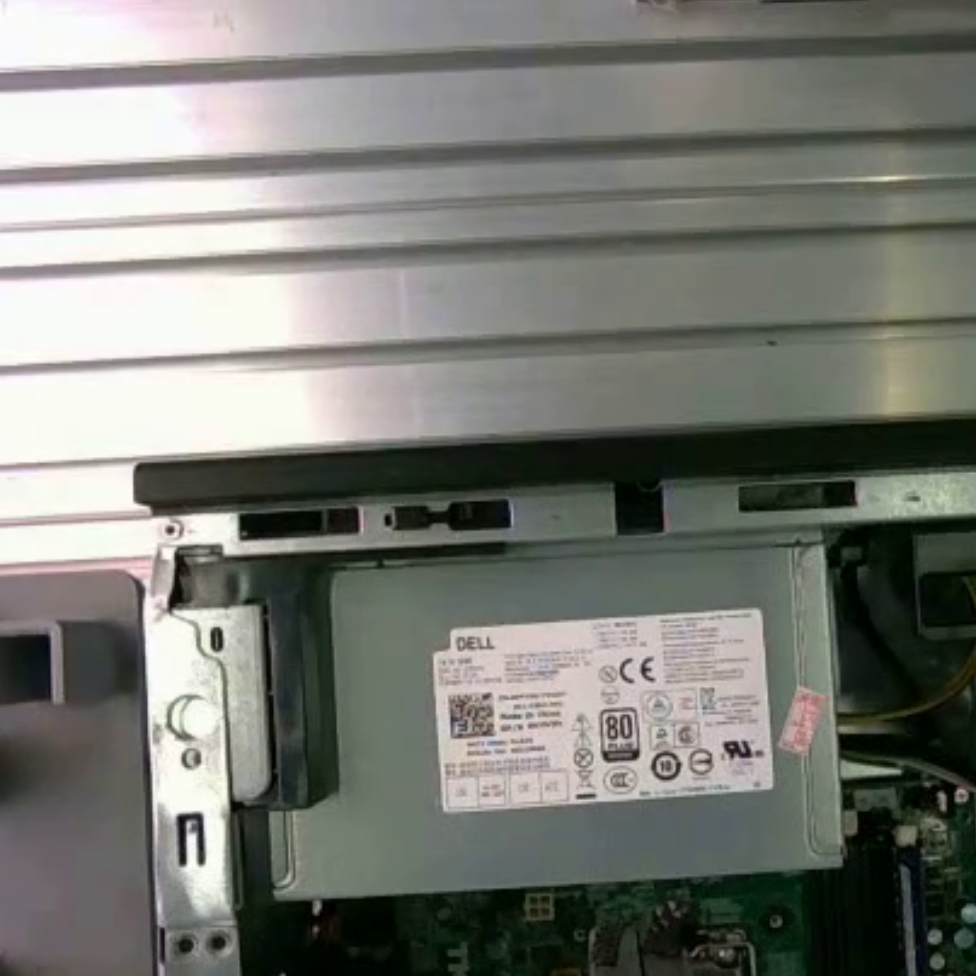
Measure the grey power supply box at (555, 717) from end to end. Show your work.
True size ≈ 11.6 cm
Edge pixels: (337, 730), (833, 701)
Apparent size = √((833 - 337)² + (730 - 701)²) = 497 px
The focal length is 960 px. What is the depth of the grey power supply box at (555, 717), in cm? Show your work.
Distance = focal length × true size / apparent size = 960 × 11.6 / 497 = 22.4 cm
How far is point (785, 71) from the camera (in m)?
0.393
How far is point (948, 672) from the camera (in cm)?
37.5
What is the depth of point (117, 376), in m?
0.380
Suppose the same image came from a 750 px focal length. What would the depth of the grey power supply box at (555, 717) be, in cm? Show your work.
Distance = focal length × true size / apparent size = 750 × 11.6 / 497 = 17.5 cm
